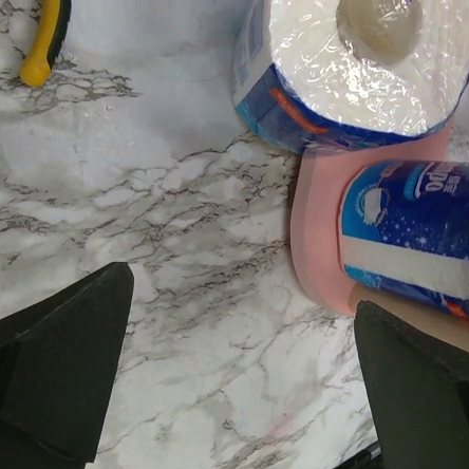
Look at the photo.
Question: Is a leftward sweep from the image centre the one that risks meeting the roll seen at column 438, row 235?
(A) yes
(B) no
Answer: (B) no

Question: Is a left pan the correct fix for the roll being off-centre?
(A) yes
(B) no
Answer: (B) no

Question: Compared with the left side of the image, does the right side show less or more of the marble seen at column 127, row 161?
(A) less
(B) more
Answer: (A) less

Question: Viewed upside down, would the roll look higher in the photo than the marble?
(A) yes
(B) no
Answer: (A) yes

